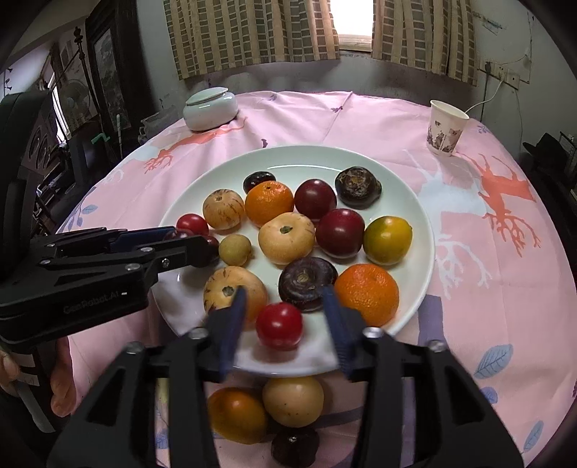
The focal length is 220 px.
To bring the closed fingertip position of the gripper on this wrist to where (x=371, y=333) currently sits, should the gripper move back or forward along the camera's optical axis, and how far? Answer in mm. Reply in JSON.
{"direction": "back", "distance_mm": 57}

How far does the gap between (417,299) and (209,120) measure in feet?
1.674

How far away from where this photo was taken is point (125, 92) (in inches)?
38.63

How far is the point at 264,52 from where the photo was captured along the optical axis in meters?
0.760

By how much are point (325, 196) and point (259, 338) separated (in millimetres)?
127

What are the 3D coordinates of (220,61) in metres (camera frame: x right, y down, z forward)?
(-0.347, -0.930, 0.872)

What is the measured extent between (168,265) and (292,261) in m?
0.089

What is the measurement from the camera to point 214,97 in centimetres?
41.4

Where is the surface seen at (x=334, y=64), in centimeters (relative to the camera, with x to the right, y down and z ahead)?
(22.6, -79.2, 78.5)

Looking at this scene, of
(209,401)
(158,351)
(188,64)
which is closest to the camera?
(158,351)

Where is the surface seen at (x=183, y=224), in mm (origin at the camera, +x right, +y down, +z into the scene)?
(-96, -10, 193)

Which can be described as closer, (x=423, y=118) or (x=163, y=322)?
(x=163, y=322)

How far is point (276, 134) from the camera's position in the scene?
1.222ft

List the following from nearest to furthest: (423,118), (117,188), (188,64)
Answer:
(117,188)
(423,118)
(188,64)

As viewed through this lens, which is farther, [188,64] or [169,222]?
[188,64]

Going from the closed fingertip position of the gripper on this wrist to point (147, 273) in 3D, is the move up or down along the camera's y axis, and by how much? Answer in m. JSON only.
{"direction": "up", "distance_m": 0.019}

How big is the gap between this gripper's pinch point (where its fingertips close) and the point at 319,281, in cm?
3.0

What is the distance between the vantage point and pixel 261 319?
131mm

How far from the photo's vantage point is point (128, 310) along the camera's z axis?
66 millimetres

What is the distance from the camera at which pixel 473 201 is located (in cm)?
20.6

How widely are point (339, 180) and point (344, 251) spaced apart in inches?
3.53

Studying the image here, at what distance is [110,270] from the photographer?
0.066 metres

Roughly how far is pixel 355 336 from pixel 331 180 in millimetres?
201

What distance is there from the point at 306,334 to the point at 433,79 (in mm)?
1118

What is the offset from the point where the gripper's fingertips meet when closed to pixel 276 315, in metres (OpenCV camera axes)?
(-0.007, 0.012, 0.000)

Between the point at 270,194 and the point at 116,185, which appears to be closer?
the point at 270,194

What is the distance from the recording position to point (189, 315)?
0.152 metres
